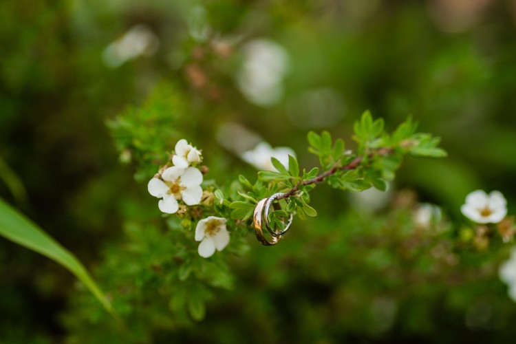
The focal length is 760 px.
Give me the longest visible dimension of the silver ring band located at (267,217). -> approximately 1.8 cm
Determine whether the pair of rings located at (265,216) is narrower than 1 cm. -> no
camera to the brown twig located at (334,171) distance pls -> approximately 37.3 cm
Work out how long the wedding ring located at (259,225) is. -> approximately 1.9 cm
